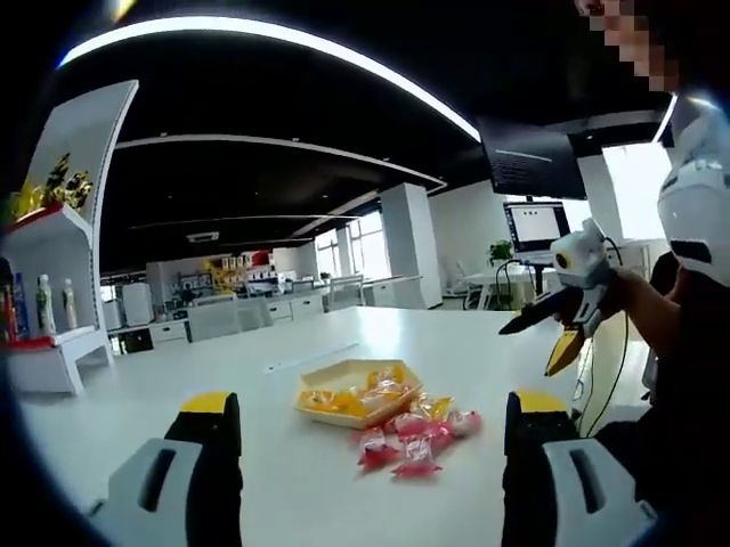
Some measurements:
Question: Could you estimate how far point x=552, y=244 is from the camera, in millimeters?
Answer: Somewhere near 254 millimeters.

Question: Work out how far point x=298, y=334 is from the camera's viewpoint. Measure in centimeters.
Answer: Roughly 87.8 centimeters.

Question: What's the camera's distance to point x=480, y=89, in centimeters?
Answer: 183.4 centimeters from the camera.

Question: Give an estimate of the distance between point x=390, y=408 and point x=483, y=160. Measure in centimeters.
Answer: It's about 473.3 centimeters.

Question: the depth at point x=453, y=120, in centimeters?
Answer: 221.9 centimeters, roughly.

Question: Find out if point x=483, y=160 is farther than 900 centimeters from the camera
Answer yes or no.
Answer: no

